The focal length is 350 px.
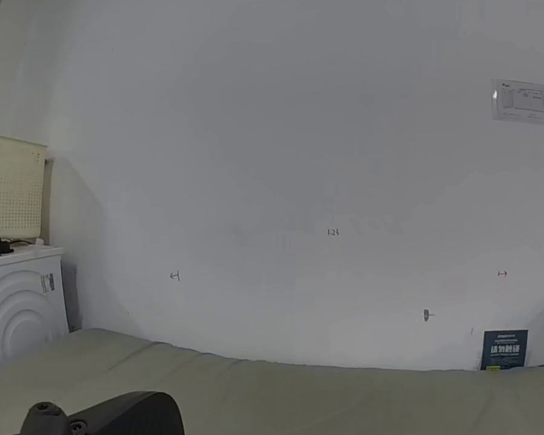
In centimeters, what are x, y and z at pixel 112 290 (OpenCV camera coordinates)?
(-75.3, 31.7, 150.5)

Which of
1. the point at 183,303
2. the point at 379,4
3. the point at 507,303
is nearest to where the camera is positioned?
the point at 507,303

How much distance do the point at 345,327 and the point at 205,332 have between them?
0.562 meters

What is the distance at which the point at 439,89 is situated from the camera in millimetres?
1045

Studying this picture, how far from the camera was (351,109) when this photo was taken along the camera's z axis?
45.14 inches

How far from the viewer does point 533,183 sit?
936 mm

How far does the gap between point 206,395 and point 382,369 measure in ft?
2.026

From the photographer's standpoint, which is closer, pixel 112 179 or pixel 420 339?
pixel 420 339

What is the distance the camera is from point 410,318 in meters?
1.083

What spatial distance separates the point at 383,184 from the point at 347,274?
0.332 metres

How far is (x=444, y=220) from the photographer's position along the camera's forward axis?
41.19 inches

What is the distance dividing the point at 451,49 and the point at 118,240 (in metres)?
1.554

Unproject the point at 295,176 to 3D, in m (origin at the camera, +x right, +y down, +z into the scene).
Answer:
(0.080, -0.144, 1.211)

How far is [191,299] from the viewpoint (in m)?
1.357

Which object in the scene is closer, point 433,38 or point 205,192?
point 433,38

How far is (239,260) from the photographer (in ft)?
4.215

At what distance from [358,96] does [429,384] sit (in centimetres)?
99.3

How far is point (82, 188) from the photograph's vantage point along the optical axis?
156.5 cm

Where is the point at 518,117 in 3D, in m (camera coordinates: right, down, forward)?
(0.829, -0.371, 0.951)

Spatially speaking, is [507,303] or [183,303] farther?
[183,303]

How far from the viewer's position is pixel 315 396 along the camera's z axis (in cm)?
90.0

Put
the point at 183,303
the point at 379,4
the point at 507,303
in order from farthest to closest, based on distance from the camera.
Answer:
the point at 183,303 → the point at 379,4 → the point at 507,303

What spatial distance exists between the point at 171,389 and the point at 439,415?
2.516ft
